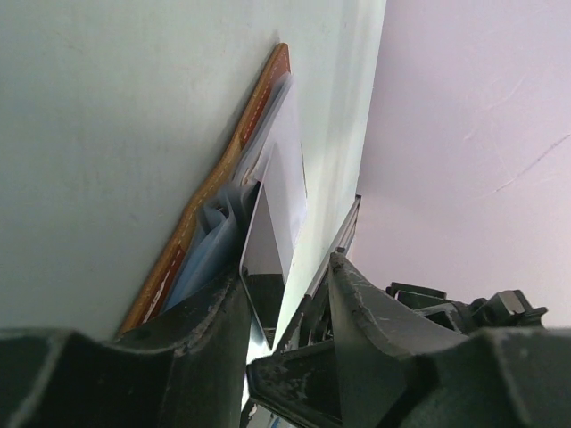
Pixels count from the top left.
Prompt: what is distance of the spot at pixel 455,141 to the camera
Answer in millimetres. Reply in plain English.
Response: Looking through the camera, the spot at pixel 455,141 is about 633 mm away.

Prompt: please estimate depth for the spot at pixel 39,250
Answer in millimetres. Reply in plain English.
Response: The z-distance from the camera to the spot at pixel 39,250 is 67 mm.

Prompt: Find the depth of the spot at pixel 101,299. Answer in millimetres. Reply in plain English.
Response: The distance between the lens and the spot at pixel 101,299 is 85 mm.

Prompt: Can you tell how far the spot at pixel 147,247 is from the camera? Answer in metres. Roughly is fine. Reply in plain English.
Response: The spot at pixel 147,247 appears at a camera distance of 0.10 m.

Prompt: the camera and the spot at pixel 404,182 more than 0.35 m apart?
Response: Yep.

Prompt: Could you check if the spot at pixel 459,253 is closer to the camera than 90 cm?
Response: Yep.

